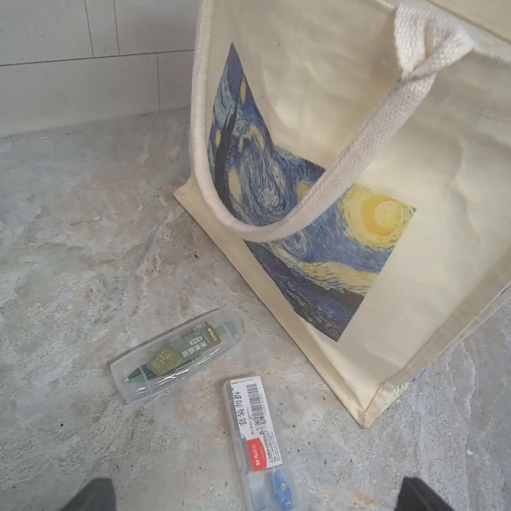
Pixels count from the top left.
The left-right offset of the canvas bag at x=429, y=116 with respect to the end effector is 8.4 cm right.
For the fingertips to be even with the handle, the arm must advance 10.7 cm.
The remaining forward travel before the fingers are even with the canvas bag is 12.8 cm.
To line the gripper up with the handle in its own frame, it must move 10.6 cm up.
Lining my fingers up with the handle takes a sideways move of 7.1 cm right.
